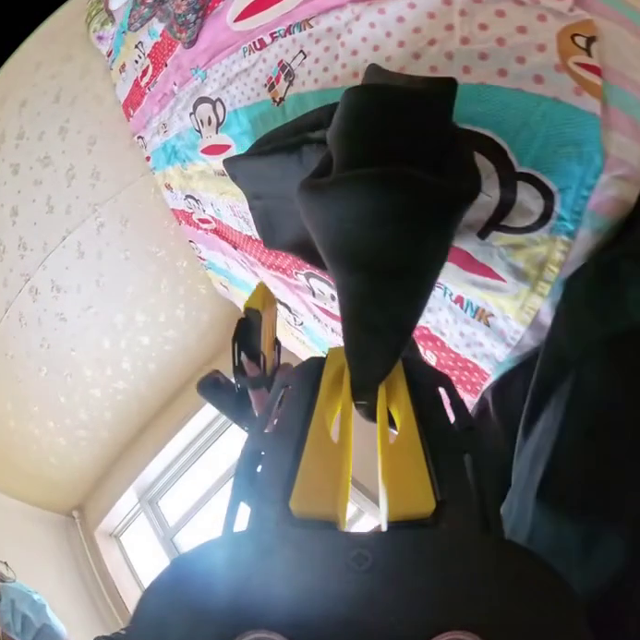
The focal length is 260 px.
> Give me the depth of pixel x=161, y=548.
From the lens, pixel x=161, y=548 is about 4.2ft away.
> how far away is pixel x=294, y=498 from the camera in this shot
Pixel x=294, y=498 appears at a camera distance of 0.2ft.
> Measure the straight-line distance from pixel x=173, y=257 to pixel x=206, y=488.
The distance of pixel x=173, y=257 from pixel x=206, y=488 is about 5.1ft.
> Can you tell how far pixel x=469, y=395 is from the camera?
In this image, the depth of pixel x=469, y=395 is roughly 1.3ft.
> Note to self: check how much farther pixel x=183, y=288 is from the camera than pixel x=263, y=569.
Compared with pixel x=263, y=569, pixel x=183, y=288 is farther from the lens by 4.9ft.
